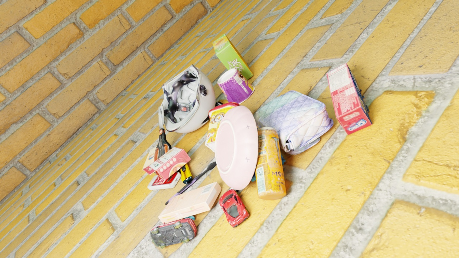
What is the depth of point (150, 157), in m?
1.22
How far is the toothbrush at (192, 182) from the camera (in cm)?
93.2
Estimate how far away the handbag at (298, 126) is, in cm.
79.0
